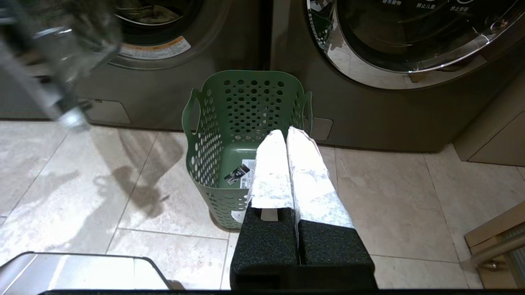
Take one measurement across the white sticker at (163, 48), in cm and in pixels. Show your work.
Physical span ~ 20.2 cm
Opposite edges: (121, 54), (190, 45)
Span in the image = sqrt((190 - 121)**2 + (54 - 45)**2) = 70 px
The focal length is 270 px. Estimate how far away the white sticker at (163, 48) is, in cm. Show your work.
Depth = focal length * physical span / span in the image = 270 * 20.2 / 70 = 77.9 cm
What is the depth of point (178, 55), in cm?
75.1
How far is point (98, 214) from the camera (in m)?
0.818
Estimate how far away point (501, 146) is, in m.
0.890
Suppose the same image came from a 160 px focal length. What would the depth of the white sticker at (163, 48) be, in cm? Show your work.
Depth = focal length * physical span / span in the image = 160 * 20.2 / 70 = 46.2 cm
